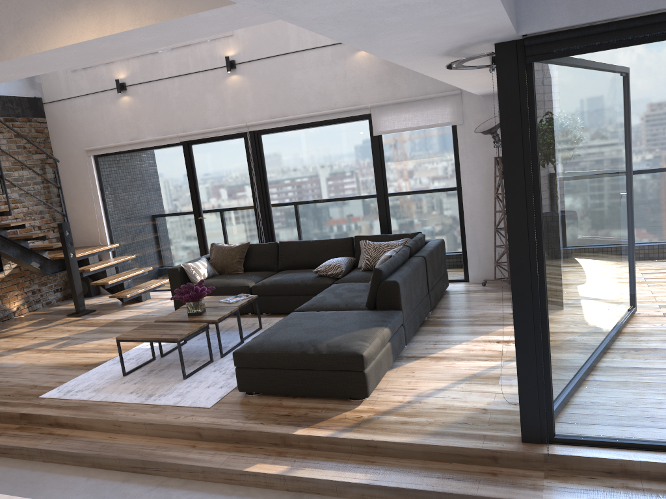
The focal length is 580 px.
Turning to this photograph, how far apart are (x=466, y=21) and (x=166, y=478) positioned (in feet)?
10.0

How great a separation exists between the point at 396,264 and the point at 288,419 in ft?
6.00

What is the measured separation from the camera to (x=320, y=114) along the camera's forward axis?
268 inches

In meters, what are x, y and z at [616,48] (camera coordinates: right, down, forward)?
(1.23, -0.91, 2.50)

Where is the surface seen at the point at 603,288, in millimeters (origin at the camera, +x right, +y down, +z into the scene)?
(1321, 145, 2813)

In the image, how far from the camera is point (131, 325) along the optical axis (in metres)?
6.58

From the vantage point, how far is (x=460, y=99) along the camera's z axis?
6246 mm

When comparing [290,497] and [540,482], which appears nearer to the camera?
[540,482]

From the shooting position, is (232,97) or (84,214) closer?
(232,97)

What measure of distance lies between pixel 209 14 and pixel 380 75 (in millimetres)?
4520

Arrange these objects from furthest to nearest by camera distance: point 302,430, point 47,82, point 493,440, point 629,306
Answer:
point 47,82 → point 302,430 → point 493,440 → point 629,306

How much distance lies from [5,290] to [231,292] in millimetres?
3490

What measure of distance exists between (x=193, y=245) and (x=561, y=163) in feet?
19.9

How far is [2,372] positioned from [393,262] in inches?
150

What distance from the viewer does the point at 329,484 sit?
3.14 metres

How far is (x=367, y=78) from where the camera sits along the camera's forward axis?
657 cm

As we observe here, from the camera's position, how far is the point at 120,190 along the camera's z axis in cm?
826

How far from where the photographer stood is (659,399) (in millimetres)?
2826

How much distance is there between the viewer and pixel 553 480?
9.47 ft

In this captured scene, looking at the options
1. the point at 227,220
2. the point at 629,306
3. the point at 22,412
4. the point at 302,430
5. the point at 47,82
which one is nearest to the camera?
the point at 629,306

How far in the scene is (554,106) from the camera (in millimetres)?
2726

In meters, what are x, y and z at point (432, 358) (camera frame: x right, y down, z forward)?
(0.76, 0.78, 4.44)

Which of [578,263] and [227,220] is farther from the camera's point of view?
[227,220]
